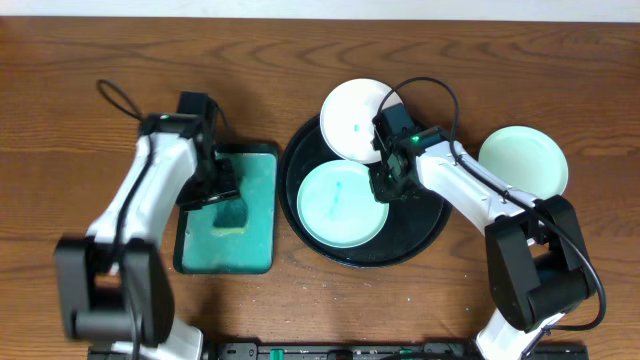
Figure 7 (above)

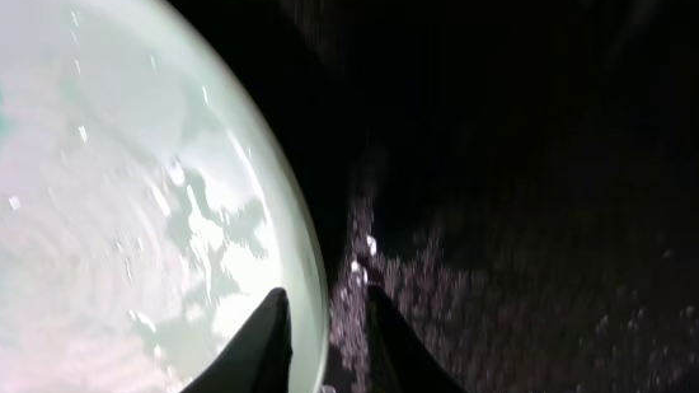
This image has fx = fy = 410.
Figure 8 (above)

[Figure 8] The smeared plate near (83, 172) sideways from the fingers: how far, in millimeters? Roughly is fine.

67 millimetres to the left

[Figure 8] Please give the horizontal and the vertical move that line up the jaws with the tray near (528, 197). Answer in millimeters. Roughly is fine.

52 millimetres to the right, then 22 millimetres up

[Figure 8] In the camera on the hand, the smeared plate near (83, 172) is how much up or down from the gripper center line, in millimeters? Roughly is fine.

22 millimetres up

